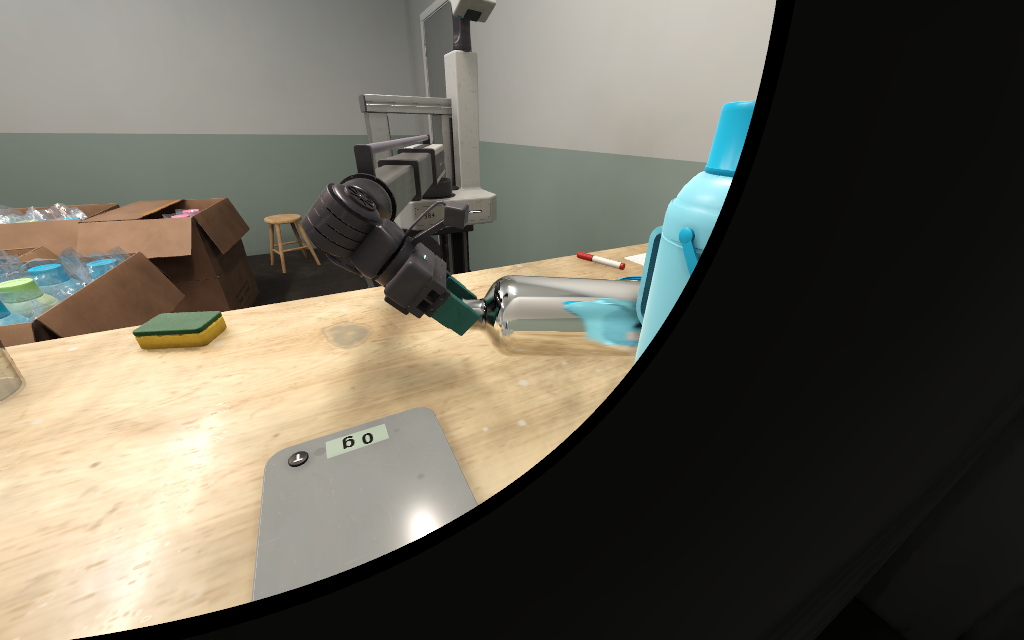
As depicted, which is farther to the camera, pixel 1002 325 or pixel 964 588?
pixel 964 588

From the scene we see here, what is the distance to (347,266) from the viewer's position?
0.441 m

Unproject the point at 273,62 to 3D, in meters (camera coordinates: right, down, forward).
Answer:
(-2.082, -2.248, 3.139)

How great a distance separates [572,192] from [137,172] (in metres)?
3.730

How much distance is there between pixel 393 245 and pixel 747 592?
41.4cm

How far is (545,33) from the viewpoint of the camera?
174.7 cm

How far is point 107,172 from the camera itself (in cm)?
296.0

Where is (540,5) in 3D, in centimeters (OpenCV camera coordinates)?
(13.8, -151.9, 173.7)

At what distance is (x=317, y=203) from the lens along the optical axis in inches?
15.43

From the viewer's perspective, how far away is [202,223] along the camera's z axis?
206.1cm

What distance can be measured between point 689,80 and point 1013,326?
1.415 m

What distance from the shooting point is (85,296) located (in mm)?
1115

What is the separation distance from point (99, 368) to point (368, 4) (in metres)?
4.087

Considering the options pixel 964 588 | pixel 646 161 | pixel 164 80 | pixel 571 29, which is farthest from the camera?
pixel 164 80

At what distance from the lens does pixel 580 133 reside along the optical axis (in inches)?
65.91

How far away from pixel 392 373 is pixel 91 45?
13.762ft

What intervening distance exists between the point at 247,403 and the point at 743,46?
143.2cm

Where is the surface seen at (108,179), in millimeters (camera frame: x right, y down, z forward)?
(-3343, -1164, 2979)

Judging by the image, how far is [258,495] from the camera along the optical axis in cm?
34.1

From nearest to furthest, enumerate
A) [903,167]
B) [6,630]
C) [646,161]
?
1. [903,167]
2. [6,630]
3. [646,161]

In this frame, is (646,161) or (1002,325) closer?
(1002,325)

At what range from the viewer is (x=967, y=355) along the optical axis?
0.068m

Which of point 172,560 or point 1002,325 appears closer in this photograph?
point 1002,325
